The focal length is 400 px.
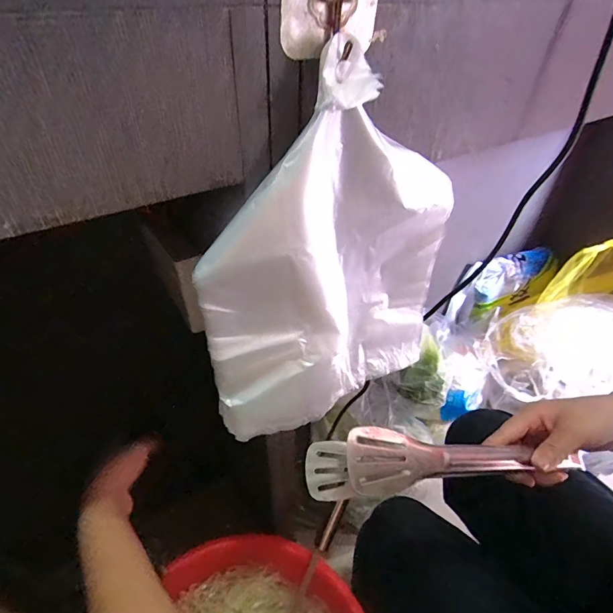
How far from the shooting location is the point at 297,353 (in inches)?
11.43

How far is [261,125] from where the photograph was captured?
0.217 meters

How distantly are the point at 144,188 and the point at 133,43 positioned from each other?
6.2 cm

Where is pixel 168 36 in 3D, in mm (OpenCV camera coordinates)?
(-58, -114, 170)

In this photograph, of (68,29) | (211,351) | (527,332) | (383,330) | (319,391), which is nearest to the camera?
(68,29)

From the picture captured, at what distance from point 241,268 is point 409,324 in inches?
7.27

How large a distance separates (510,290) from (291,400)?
84.1 cm

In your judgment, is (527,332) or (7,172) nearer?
(7,172)

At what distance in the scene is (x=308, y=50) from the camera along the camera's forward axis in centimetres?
20.6

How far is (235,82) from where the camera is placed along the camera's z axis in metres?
0.196

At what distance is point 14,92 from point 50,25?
0.029 metres

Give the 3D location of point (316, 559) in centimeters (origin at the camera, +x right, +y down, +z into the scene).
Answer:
(1.4, 33.6, 53.1)

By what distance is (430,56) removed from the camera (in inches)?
9.78

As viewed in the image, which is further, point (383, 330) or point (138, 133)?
point (383, 330)

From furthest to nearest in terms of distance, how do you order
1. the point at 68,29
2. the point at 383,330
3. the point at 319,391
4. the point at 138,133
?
the point at 383,330 → the point at 319,391 → the point at 138,133 → the point at 68,29

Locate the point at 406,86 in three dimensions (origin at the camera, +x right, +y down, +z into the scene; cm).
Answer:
(6.3, -13.8, 25.1)

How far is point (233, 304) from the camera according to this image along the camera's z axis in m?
0.261

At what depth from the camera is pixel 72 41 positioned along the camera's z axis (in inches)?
6.06

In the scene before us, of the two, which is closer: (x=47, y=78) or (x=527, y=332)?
(x=47, y=78)

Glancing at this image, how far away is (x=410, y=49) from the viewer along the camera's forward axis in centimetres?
23.7

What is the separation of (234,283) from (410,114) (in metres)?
0.162

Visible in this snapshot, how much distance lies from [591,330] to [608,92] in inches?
21.59

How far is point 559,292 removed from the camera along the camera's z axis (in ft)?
2.918
